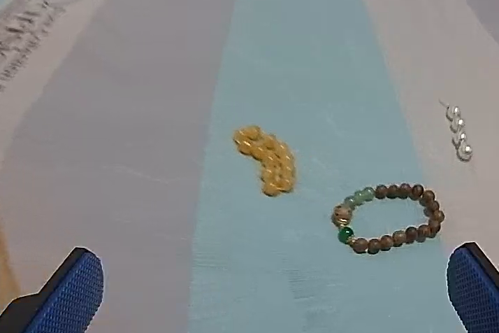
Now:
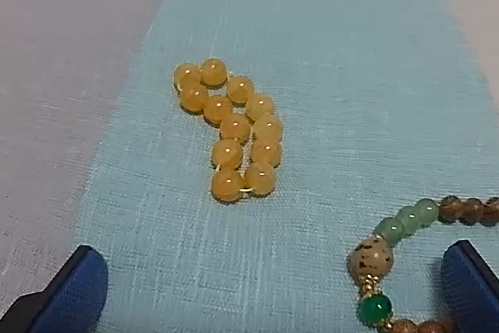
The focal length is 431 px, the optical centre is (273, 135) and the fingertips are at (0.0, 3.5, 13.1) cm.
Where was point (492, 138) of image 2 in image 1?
[408, 155]
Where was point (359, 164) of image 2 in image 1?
[336, 173]
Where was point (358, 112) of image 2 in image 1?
[333, 147]
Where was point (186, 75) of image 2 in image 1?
[239, 134]
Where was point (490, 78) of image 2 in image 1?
[410, 121]
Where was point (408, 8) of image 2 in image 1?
[363, 80]
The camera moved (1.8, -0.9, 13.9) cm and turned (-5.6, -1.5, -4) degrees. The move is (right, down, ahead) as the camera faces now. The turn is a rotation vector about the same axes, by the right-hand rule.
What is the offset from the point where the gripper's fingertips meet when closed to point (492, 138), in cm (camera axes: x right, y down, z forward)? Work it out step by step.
Same point in image 1: (408, 155)
Lens distortion: too large to triangulate
Depth by eye ≈ 15.0 cm
Right of the camera ≈ 8.4 cm
Down from the camera ≈ 0.1 cm
From the fingertips = (right, down, depth) − fingertips = (8.4, 0.1, 15.0) − (0.0, 3.5, 13.1) = (8.4, -3.4, 1.9) cm
Between the fingers? no
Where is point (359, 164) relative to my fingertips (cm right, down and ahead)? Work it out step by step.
Same point in image 1: (336, 173)
Lens distortion: small
Without the rotation = (336, 173) rotated by (5.6, 1.5, 4) degrees = (346, 136)
Parallax in y = 136 − 164 = -28 px
Pixels from centre = 136 − 135 = 1 px
Depth = (focal length × move down − pixels from centre × move ahead) / parallax = (431 × (-0.9) − 1 × 13.9) / (-28) = (-387.9 − 13.9) / (-28) = -401.8 / (-28) = 14.3 cm
Right of the camera = (x − centre x) × depth / focal length = (359 − 273) × 14.3 / 431 = 2.9 cm
Down from the camera = (y − centre y) × depth / focal length = (164 − 135) × 14.3 / 431 = 1.0 cm
From the fingertips = (right, down, depth) − fingertips = (2.9, 1.0, 14.3) − (0.0, 3.5, 13.1) = (2.9, -2.5, 1.2) cm
Between the fingers? no
